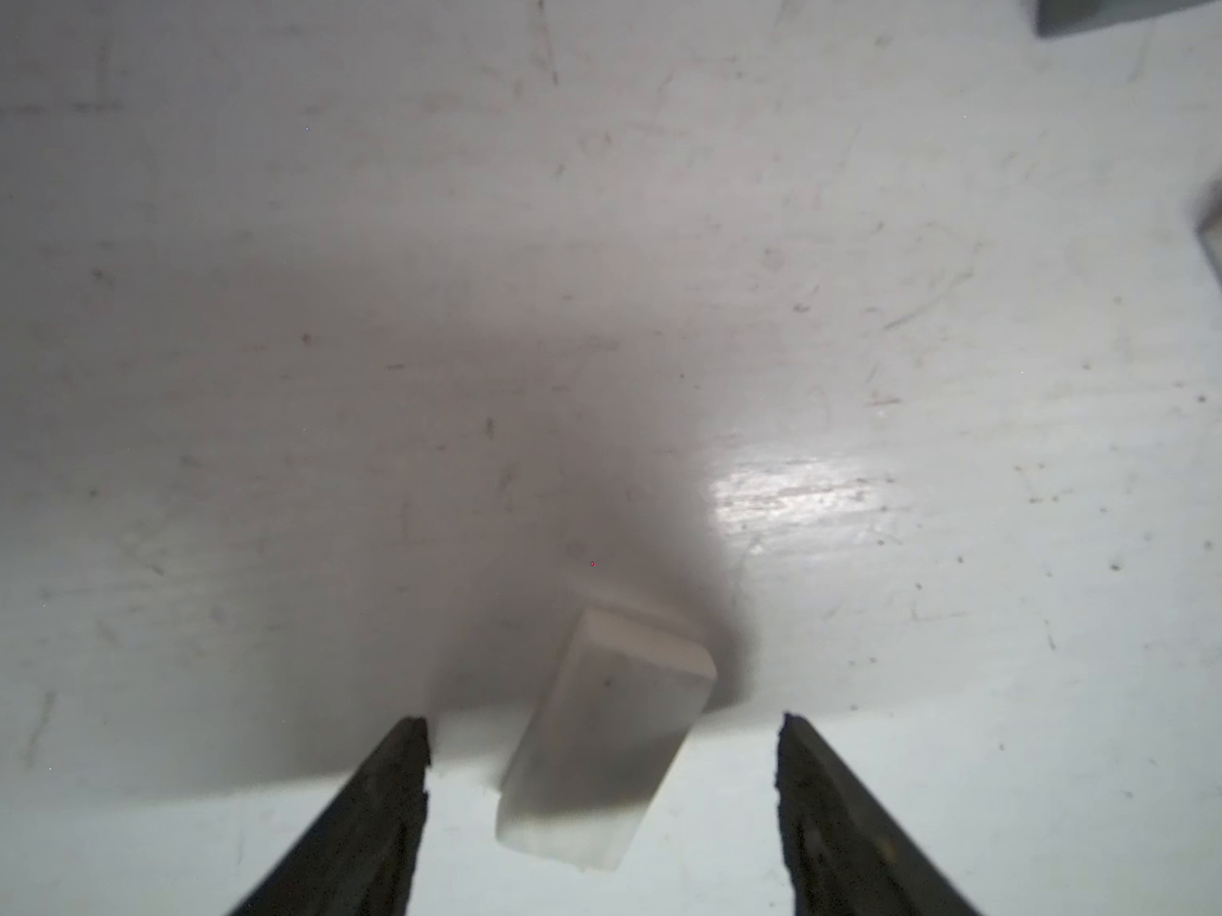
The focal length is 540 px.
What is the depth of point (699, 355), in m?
0.084
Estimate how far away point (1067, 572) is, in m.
0.102
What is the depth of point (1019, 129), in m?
0.077
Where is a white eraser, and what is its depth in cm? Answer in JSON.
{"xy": [625, 700], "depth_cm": 9.3}
